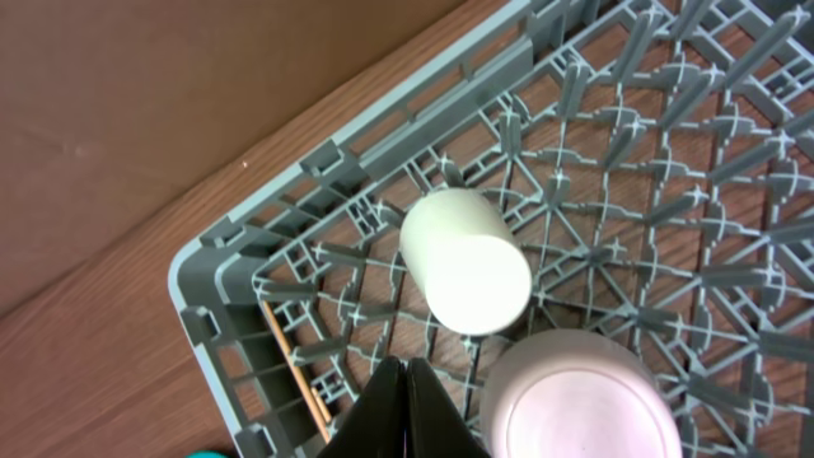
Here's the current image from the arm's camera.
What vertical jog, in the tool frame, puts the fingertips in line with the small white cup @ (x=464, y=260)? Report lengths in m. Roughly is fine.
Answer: 0.03 m down
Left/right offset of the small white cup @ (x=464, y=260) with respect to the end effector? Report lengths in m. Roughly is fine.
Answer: 0.03 m right
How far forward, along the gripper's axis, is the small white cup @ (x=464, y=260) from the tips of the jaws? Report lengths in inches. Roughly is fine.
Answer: 4 in
